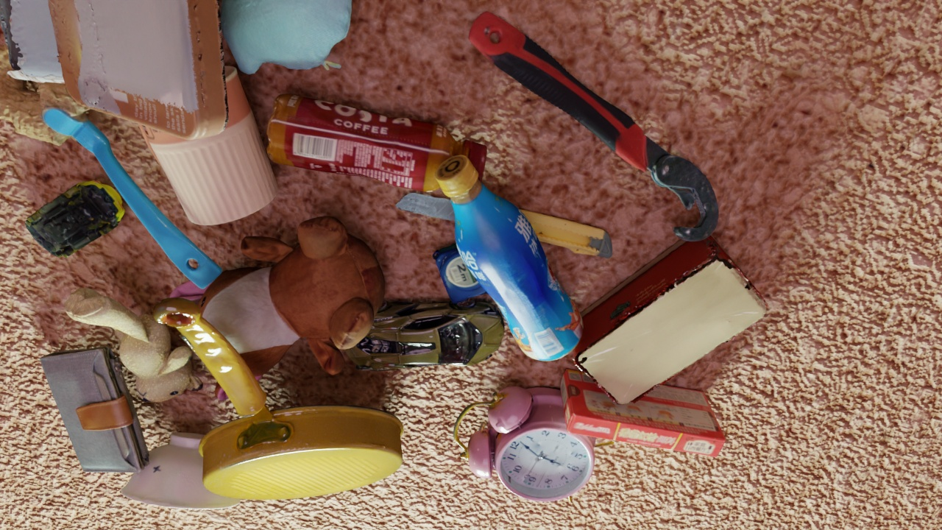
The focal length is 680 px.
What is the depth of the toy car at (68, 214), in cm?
60.9
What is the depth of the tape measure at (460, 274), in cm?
63.1
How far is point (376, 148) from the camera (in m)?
0.531
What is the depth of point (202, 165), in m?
0.514
